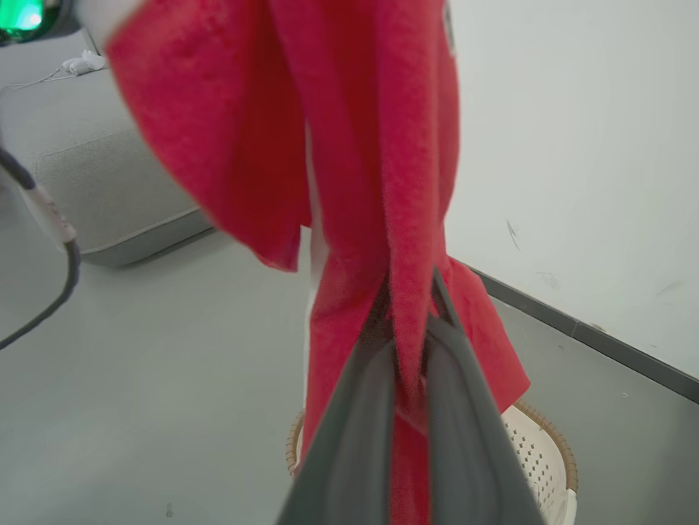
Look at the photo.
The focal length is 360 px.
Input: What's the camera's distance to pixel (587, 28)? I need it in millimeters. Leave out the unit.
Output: 392
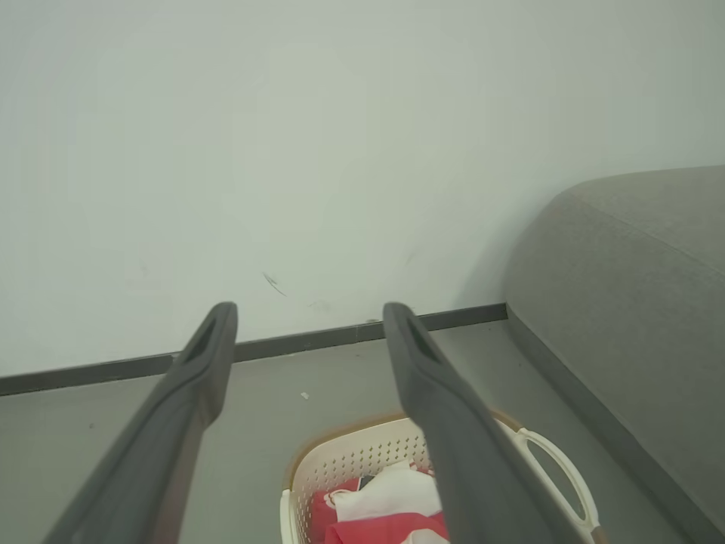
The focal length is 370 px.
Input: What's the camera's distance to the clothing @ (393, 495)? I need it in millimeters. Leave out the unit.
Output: 413
